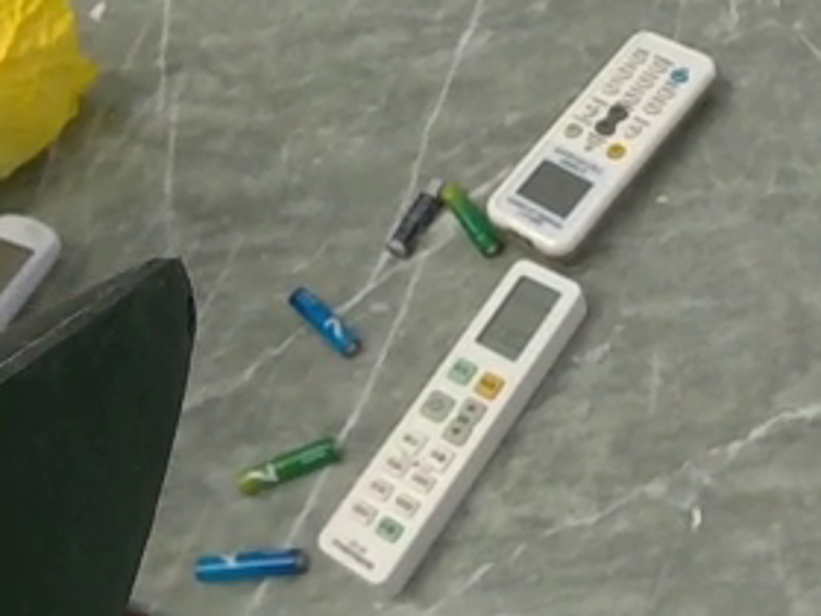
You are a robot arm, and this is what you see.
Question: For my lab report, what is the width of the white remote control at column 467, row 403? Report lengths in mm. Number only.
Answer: 38

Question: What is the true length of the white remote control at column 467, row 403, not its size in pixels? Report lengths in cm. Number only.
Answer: 14.8

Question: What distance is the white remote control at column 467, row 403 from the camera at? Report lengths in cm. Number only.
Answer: 47.8

